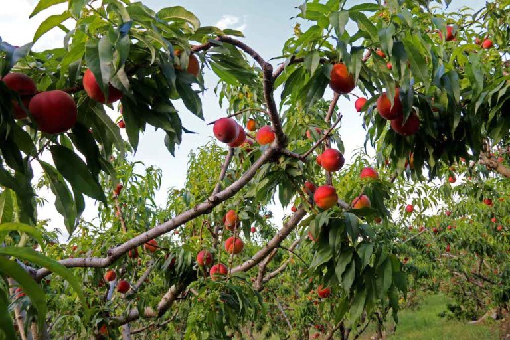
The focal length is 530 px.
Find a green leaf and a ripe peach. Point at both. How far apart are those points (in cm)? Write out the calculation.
Green leaf: pixel (61, 196), depth ≈ 88.3 cm
Ripe peach: pixel (54, 111), depth ≈ 76.8 cm
Gap across the image ≈ 13.3 cm
Depth gap = 88.3 − 76.8 = 11.5 cm
Straight-line distance = √(gap across the image² + depth gap²) = √(13.3² + 11.5²) = 17.6 cm
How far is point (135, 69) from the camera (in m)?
0.822
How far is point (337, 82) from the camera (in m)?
1.058
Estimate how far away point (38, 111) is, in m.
0.769
